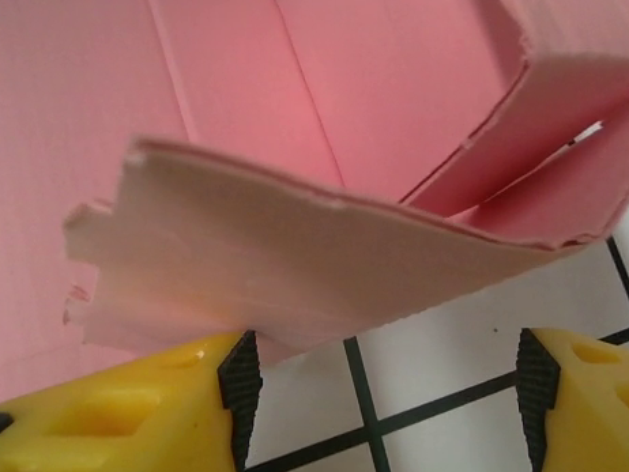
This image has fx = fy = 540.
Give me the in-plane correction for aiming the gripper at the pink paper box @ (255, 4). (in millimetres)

42 left, 40 up

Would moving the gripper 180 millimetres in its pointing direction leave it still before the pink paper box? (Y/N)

N.

